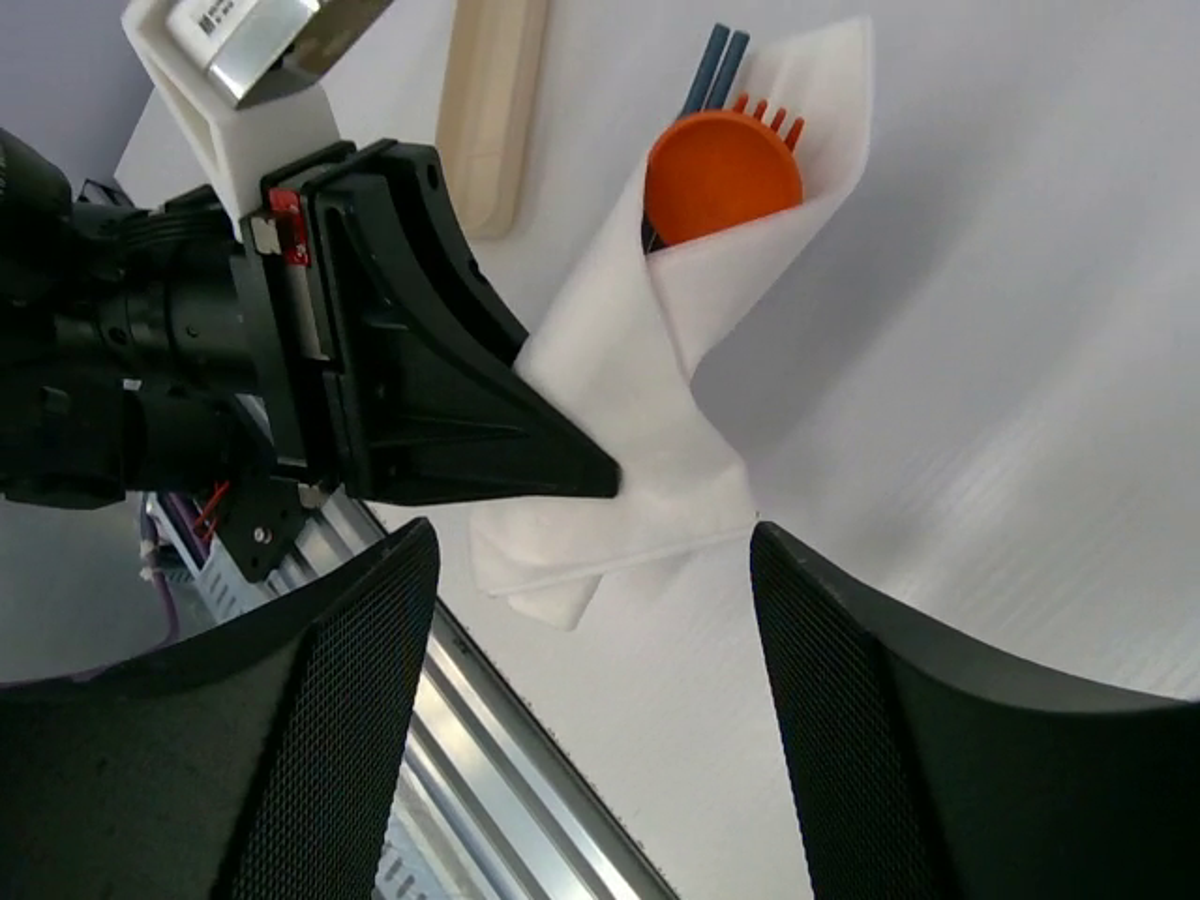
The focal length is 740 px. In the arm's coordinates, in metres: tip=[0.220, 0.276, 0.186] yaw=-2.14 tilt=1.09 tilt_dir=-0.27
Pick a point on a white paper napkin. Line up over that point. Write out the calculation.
White paper napkin: at (630, 327)
Spot straight below the gripper: (807, 545)
Gap right in the image ≈ -0.013 m
Gap up in the image ≈ 0.057 m
Image right, in the arm's axes = (cos(yaw), sin(yaw)) = (cos(-2.14), sin(-2.14)) = (-0.539, -0.842)
Image up, in the arm's axes = (-sin(yaw), cos(yaw)) = (0.842, -0.539)
Move = gap right × image right + gap up × image up = -0.013 × (-0.539, -0.842) + 0.057 × (0.842, -0.539) = (0.055, -0.020) m
Goal = tip + move = (0.220, 0.276) + (0.055, -0.020) = (0.275, 0.256) m
Length of the move = √(0.055² + (-0.020)²) = 0.059 m
Already lined up (within 0.02 m)? 0.059 ≥ 0.02, so no
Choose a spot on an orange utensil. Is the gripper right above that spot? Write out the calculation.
Orange utensil: at (722, 169)
Spot straight below the gripper: (807, 545)
Gap right in the image ≈ 0.018 m, ignoring height (the point only appears left of the landing spot because of the viewpoint)
Gap up in the image ≈ 0.091 m
Image right, in the arm's axes = (cos(yaw), sin(yaw)) = (cos(-2.14), sin(-2.14)) = (-0.539, -0.842)
Image up, in the arm's axes = (-sin(yaw), cos(yaw)) = (0.842, -0.539)
Move = gap right × image right + gap up × image up = 0.018 × (-0.539, -0.842) + 0.091 × (0.842, -0.539) = (0.067, -0.064) m
Goal = tip + move = (0.220, 0.276) + (0.067, -0.064) = (0.287, 0.212) m
Length of the move = √(0.067² + (-0.064)²) = 0.093 m
Lined up (within 0.02 m)? 0.093 ≥ 0.02, so no
